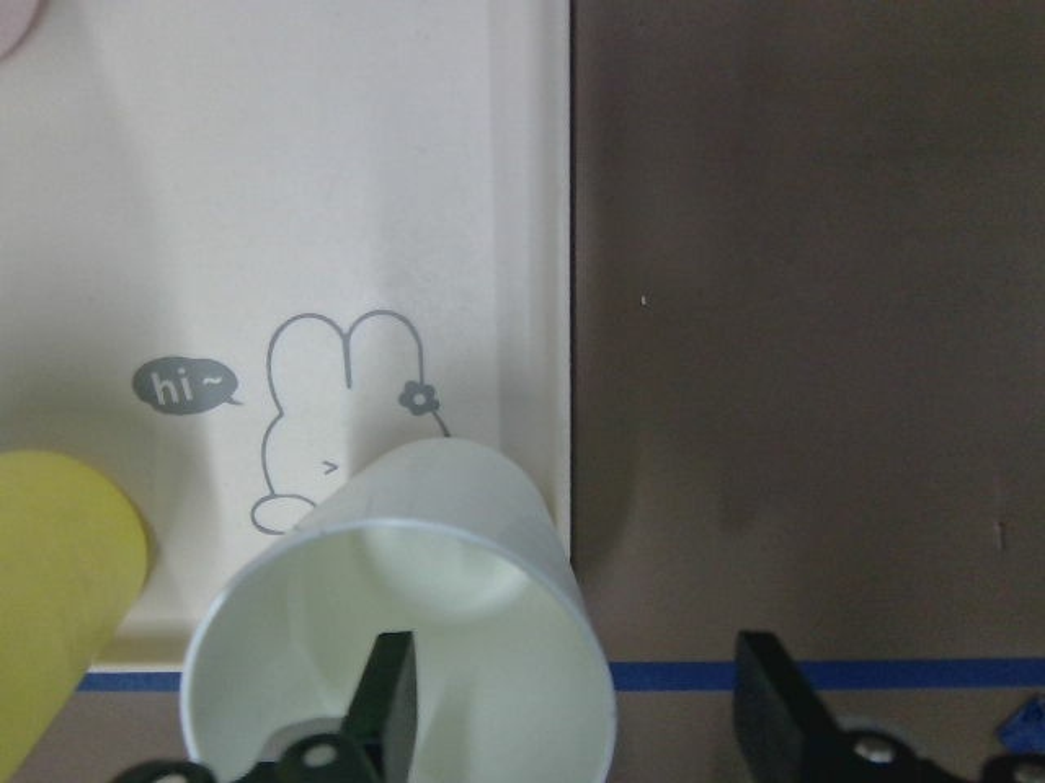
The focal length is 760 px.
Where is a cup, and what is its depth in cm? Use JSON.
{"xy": [534, 689], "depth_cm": 17.5}
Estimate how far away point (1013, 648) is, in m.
0.22
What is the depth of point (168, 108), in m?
0.19
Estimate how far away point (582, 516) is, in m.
0.21
